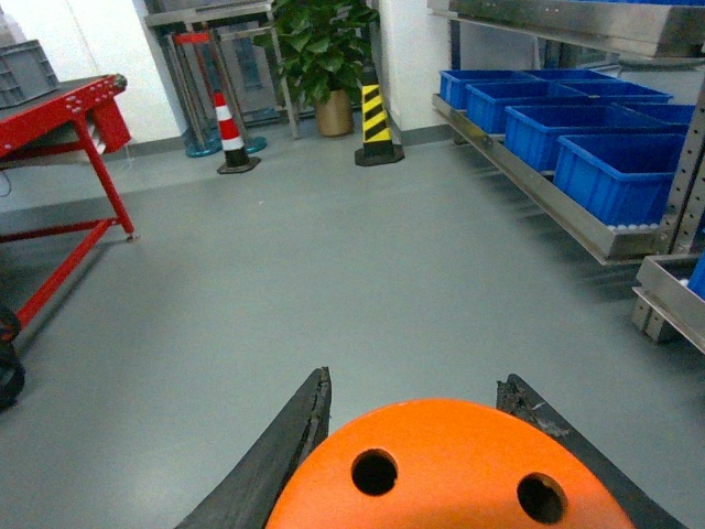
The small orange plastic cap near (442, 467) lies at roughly 6 cm from the camera.
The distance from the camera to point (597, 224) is 134 cm.
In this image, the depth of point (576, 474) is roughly 6 cm.
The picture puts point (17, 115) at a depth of 174 cm.
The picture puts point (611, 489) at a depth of 7 cm.
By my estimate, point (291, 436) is 8 cm from the camera.
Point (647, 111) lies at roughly 201 cm from the camera.
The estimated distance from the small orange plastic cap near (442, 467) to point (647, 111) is 247 cm.
